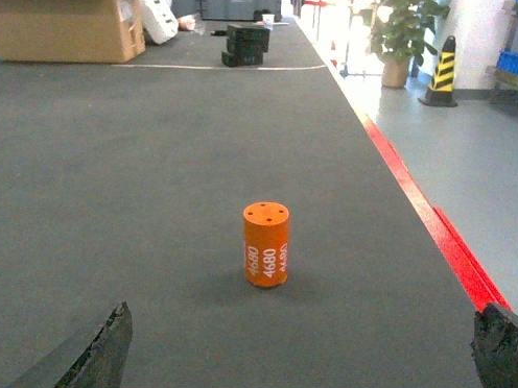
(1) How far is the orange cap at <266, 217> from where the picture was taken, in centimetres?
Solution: Its depth is about 40.5 centimetres.
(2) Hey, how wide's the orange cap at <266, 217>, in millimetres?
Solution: Around 42 millimetres across.
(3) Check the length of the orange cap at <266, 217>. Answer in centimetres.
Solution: Best guess, 8.8 centimetres.
